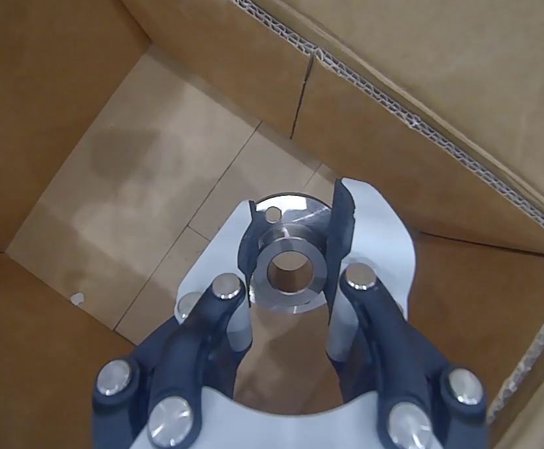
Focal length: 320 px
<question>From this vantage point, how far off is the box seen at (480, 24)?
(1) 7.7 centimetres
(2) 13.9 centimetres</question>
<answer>1</answer>
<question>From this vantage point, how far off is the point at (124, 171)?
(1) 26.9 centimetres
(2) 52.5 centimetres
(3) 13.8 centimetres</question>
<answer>1</answer>
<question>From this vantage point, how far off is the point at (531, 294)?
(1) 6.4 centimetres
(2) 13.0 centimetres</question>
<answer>2</answer>
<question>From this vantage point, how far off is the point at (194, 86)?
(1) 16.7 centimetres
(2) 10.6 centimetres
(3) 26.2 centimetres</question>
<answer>3</answer>
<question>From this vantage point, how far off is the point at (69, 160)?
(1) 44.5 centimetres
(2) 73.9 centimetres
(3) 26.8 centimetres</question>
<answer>3</answer>
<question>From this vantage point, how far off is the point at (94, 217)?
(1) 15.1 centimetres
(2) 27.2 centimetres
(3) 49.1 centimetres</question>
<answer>2</answer>
